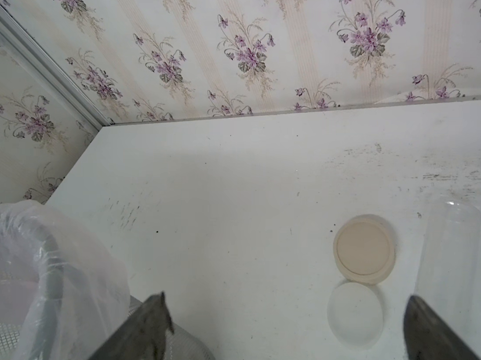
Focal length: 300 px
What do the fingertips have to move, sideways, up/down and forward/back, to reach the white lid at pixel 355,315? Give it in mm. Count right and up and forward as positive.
(+88, -250, +174)
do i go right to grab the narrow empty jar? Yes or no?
Yes.
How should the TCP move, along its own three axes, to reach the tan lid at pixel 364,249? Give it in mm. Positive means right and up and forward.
(+109, -212, +239)
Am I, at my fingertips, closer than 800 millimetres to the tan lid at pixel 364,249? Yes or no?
Yes.
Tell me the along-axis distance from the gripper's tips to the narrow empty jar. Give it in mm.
209
